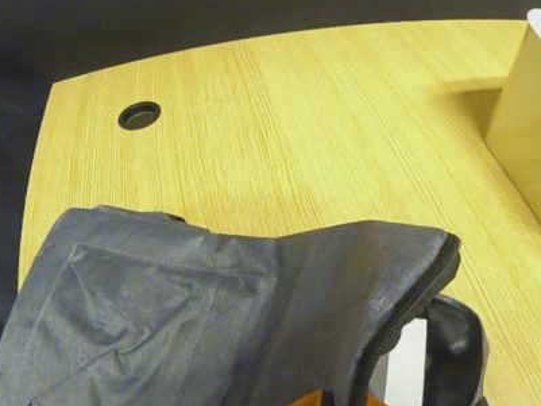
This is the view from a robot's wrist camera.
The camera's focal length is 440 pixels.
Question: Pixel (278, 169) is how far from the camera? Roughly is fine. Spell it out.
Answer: forty-eight centimetres

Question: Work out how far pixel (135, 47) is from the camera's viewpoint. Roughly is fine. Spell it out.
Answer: sixty centimetres

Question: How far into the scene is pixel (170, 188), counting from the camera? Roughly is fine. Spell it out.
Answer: forty-eight centimetres

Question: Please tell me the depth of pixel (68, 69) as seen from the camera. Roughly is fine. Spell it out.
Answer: fifty-nine centimetres

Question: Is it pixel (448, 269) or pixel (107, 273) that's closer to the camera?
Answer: pixel (448, 269)

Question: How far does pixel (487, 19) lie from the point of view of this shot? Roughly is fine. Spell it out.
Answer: sixty-six centimetres

